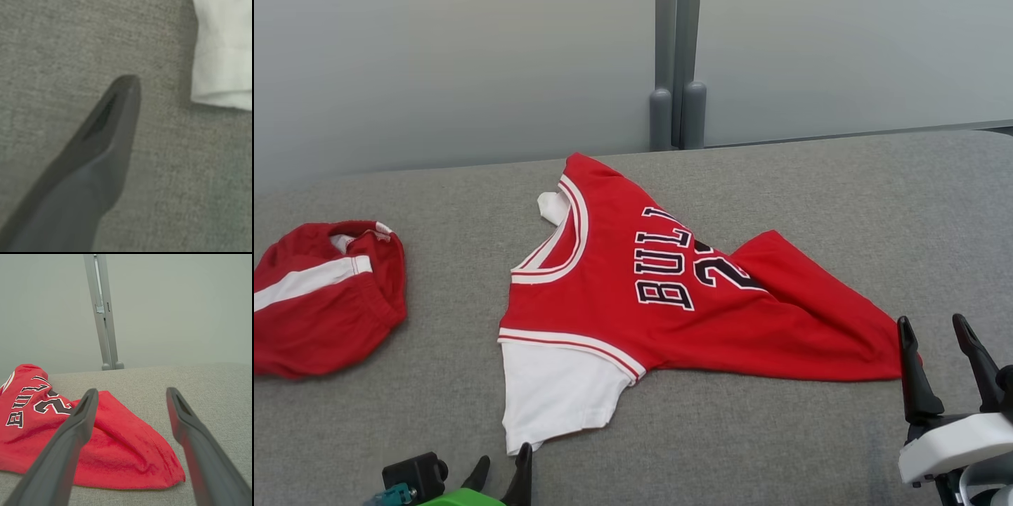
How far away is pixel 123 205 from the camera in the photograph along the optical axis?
0.374 feet

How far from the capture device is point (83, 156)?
0.08 meters

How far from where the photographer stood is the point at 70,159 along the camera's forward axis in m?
0.08

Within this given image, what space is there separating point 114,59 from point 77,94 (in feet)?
0.05

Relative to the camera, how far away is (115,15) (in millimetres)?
123

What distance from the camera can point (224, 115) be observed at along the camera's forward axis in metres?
0.12

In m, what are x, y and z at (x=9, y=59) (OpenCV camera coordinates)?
(-0.030, -0.018, 0.114)

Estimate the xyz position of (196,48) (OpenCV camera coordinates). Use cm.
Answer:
(2.2, -2.4, 12.4)

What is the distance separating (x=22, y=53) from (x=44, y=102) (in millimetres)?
15

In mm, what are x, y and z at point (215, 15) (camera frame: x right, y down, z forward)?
(28, -35, 123)

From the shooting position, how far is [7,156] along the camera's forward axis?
0.11 meters

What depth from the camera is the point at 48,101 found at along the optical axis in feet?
0.38

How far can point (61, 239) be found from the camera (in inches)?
2.92

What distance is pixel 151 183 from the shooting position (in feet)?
0.38
